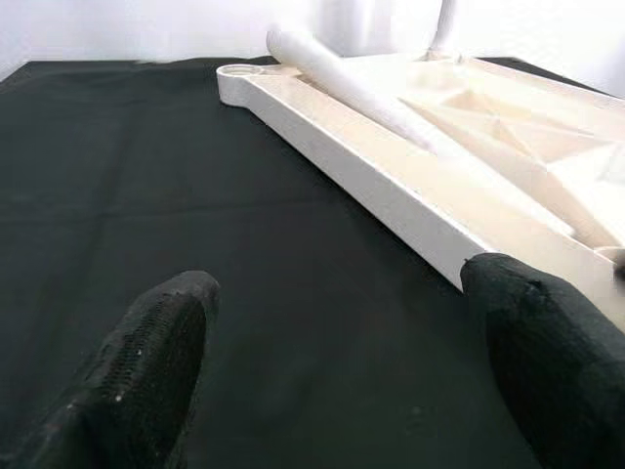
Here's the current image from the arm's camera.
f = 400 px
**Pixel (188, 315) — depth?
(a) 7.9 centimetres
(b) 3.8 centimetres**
a

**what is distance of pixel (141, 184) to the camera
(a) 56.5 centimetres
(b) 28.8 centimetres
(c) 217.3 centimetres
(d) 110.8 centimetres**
b

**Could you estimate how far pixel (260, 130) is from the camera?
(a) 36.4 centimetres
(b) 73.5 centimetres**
a

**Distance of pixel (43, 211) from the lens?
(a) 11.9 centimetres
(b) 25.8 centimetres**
b

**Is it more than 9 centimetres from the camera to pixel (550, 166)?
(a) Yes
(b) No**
a

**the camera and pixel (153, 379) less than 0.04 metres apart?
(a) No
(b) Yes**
a

